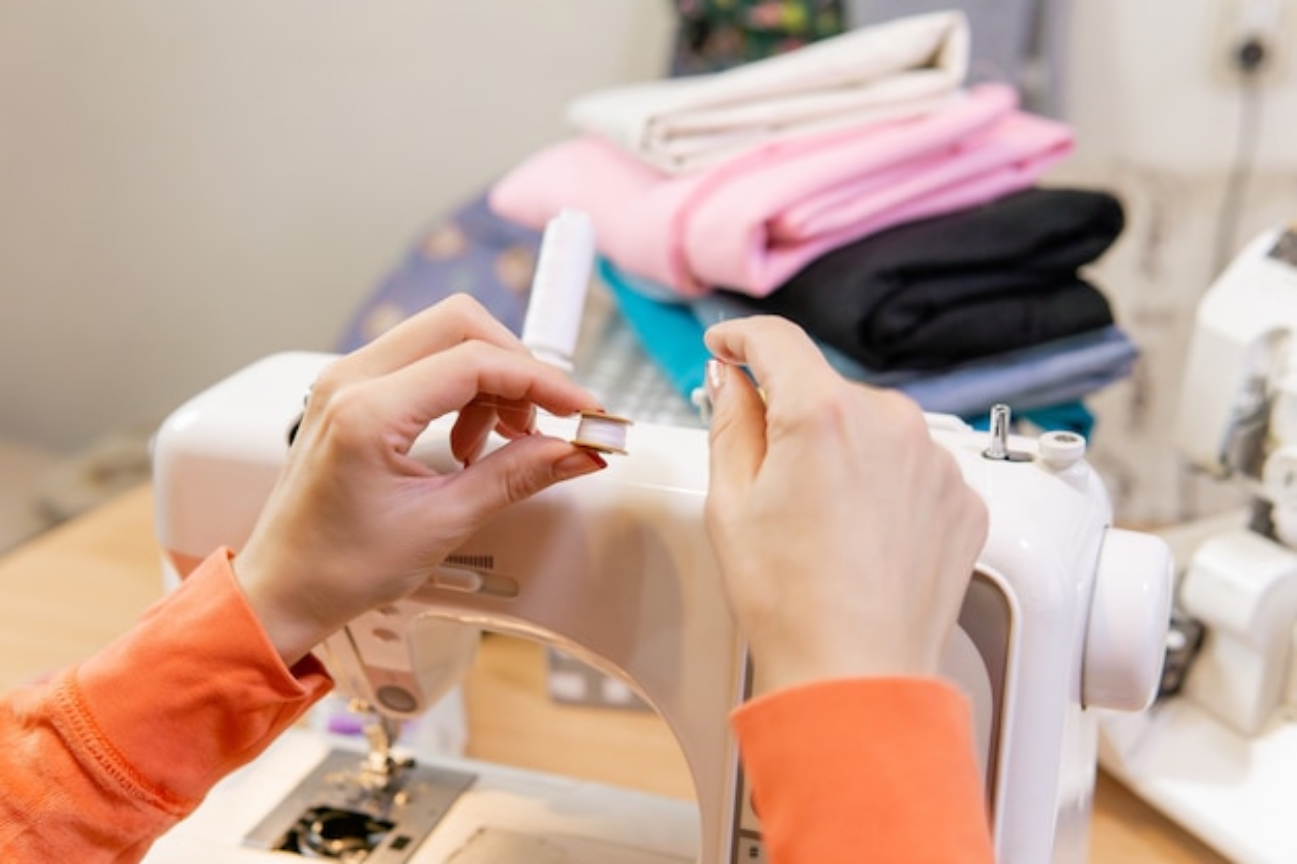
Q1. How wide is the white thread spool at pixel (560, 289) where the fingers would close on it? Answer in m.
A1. 0.021 meters

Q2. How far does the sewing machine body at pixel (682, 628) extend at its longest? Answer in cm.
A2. That's around 35.9 centimeters.

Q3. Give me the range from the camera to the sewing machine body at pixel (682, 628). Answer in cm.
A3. Close to 78.2 centimeters.

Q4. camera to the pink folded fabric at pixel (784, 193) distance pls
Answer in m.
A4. 1.019 meters, roughly.

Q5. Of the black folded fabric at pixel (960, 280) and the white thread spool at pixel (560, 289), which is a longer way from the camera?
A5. The black folded fabric, it's more distant.

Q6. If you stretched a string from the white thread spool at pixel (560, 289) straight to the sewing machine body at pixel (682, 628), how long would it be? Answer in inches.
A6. Estimated: 6.0 inches.

